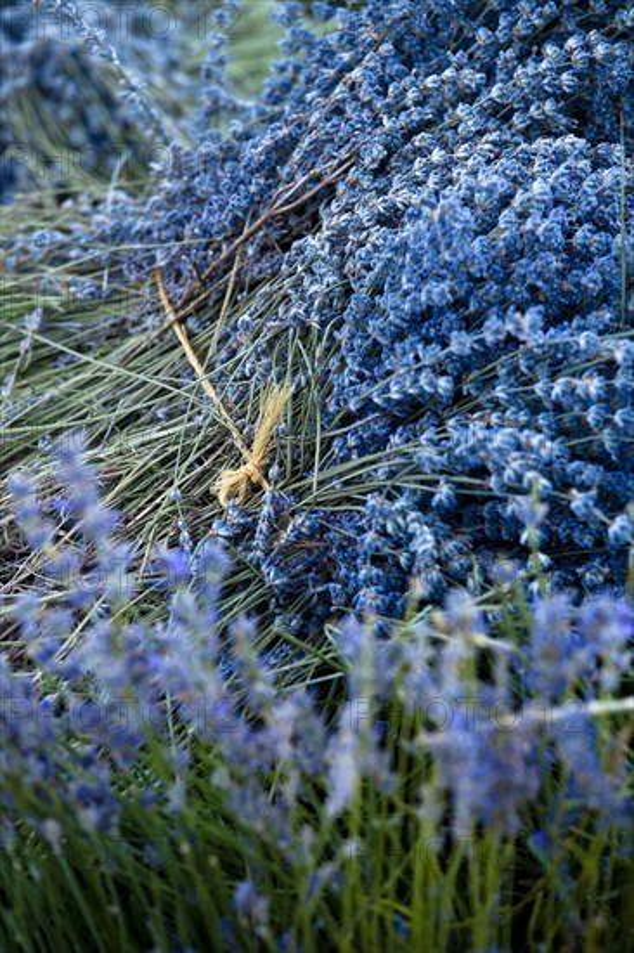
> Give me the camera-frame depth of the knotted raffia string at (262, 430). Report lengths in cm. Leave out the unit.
96.6
